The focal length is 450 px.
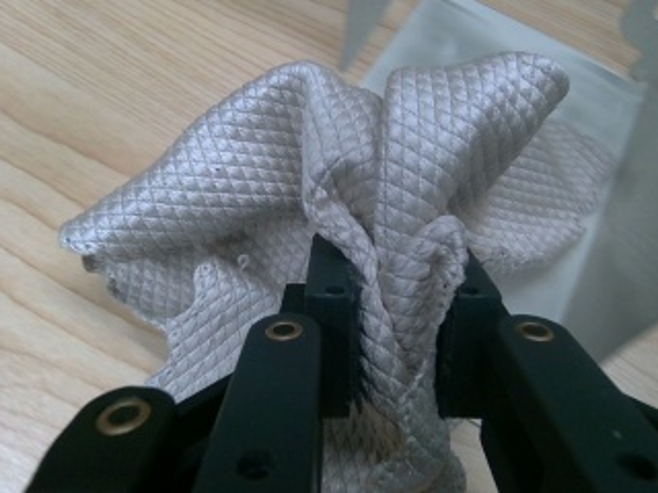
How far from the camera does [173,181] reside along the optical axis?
8.9 cm

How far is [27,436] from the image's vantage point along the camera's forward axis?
102mm

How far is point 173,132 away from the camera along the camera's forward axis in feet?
0.445

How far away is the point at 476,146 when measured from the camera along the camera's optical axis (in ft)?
0.277

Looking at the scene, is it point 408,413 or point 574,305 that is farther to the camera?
point 574,305

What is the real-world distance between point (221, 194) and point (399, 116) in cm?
3.8

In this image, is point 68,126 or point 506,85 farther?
point 68,126

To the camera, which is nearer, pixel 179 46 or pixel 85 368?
pixel 85 368

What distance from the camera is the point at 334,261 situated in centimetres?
8.3

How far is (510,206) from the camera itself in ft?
0.388

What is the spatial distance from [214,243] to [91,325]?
0.142 ft

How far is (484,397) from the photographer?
2.94 inches

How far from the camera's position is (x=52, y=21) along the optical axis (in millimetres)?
149

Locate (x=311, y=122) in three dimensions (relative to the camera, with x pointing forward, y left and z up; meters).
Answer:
(0.089, 0.003, 0.025)

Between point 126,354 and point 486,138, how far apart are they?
9.5 cm

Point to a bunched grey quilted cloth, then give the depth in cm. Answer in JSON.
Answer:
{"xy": [323, 173], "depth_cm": 8.4}

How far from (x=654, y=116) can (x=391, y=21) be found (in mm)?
98

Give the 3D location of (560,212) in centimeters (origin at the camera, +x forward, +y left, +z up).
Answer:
(11.8, -6.2, 0.9)
